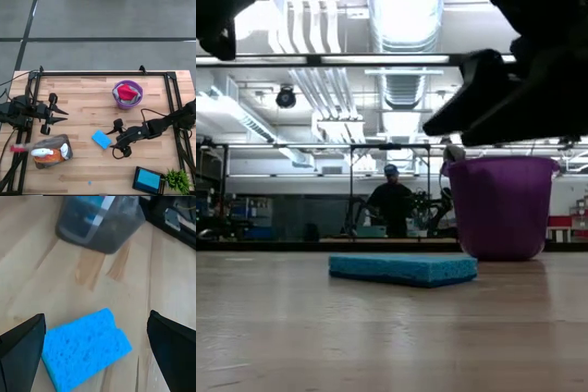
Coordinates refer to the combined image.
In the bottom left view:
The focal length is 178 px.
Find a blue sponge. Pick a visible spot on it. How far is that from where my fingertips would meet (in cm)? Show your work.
Where the fingertips would meet: at (99, 323), depth ≈ 10.9 cm
Blue sponge: at (84, 346), depth ≈ 20.0 cm
Ahead = object depth - fingertip depth = 20.0 - 10.9 = 9.1 cm
Right of the fingertips ≈ -0.8 cm
Down from the fingertips ≈ 4.1 cm
Straight-line distance = √(ahead² + right² + down²) = √(9.1² + (-0.8)² + 4.1²) = 10.0 cm
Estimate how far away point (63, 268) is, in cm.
27.5
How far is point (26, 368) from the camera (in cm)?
7.9
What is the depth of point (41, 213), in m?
0.329
